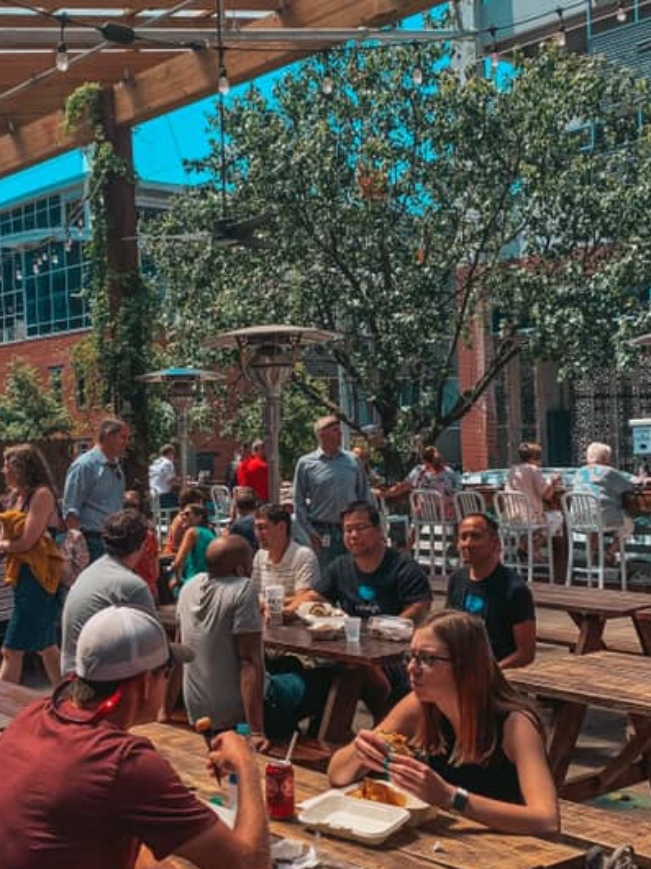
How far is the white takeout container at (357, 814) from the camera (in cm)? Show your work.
Edges: (299, 824), (428, 805)
Actual size ≈ 27.7 cm
Apparent size = sqrt((428 - 299)^2 + (824 - 805)^2) = 130 px
Focal length ≈ 1260 px
Depth = focal length * actual size / apparent size = 1260 * 27.7 / 130 = 268.5 cm
